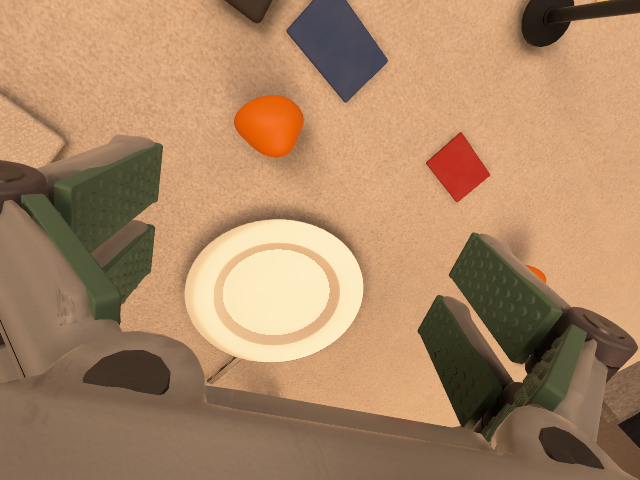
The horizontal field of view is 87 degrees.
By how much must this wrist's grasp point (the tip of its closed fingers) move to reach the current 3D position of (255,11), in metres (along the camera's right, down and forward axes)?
(-0.072, -0.273, 0.269)

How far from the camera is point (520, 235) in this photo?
0.643 metres

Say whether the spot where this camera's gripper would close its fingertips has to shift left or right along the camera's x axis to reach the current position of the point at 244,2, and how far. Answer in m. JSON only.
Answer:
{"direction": "left", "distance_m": 0.084}

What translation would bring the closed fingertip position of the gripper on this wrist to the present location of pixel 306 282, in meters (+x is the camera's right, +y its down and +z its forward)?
(-0.021, 0.074, 0.491)

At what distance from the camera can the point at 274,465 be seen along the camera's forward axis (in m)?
0.031

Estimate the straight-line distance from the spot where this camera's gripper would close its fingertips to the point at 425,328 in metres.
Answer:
0.059

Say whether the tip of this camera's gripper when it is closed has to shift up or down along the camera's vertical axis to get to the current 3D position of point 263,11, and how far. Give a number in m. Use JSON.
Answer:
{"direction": "up", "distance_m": 0.276}

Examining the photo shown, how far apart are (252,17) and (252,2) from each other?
0.015 meters

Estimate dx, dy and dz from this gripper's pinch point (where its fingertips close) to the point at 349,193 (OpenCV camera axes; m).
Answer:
(0.052, -0.080, 0.424)

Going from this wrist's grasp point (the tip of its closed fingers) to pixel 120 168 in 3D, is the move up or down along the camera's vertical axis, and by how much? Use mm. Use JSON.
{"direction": "up", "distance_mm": 22}

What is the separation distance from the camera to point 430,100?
0.501 metres

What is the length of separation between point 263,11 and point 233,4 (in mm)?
35

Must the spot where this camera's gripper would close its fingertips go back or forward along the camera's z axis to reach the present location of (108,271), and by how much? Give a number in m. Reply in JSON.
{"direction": "back", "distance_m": 0.034}

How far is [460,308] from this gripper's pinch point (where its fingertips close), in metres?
0.063

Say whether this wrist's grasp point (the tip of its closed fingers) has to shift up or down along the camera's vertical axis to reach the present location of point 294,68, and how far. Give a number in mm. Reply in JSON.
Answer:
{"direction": "up", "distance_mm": 236}

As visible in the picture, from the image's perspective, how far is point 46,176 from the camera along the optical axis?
0.071 metres

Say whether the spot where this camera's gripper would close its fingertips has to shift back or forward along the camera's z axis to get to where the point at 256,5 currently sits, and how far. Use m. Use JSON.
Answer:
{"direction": "forward", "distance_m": 0.266}

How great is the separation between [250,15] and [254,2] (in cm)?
1.4

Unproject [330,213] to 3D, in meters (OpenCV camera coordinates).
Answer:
(0.018, -0.044, 0.566)

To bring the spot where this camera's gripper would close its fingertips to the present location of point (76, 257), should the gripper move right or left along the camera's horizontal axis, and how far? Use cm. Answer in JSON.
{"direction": "left", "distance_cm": 3.3}
